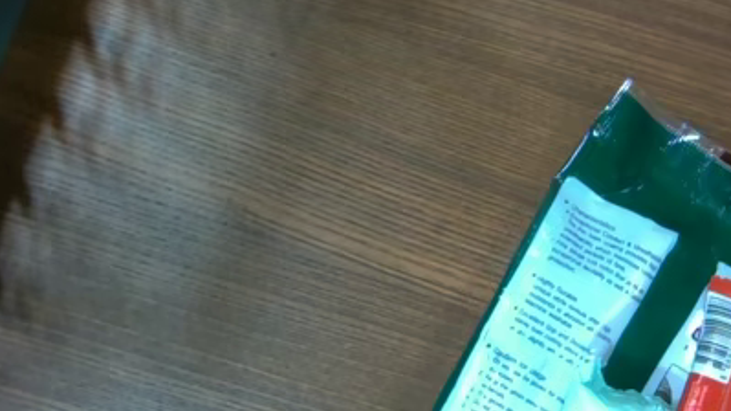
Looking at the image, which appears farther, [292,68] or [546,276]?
[292,68]

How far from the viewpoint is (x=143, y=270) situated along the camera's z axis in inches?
10.16

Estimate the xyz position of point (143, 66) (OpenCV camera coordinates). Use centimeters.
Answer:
(-9.7, -6.1, 27.3)

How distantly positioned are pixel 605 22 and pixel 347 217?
0.147 m

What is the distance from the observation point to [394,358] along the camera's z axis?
9.72 inches

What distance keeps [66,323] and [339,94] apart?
0.152m

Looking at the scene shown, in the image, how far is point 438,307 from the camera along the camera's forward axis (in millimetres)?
250

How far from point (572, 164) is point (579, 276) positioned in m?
0.048

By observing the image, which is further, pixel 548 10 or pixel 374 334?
pixel 548 10

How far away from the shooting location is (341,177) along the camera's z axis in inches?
10.28

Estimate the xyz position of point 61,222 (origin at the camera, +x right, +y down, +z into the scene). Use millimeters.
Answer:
(-130, 8, 263)

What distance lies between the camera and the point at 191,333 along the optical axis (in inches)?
9.95

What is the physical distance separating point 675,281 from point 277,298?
166 mm

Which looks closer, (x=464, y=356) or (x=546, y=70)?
(x=464, y=356)

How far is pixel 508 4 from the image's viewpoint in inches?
10.74

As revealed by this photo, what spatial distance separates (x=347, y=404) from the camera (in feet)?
0.803

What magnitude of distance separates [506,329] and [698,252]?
87mm

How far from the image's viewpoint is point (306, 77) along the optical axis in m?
0.270

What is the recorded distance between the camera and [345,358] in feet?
0.813

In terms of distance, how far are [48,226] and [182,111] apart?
0.247ft

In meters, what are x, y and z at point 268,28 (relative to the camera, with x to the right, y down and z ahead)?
(-0.043, -0.079, 0.274)
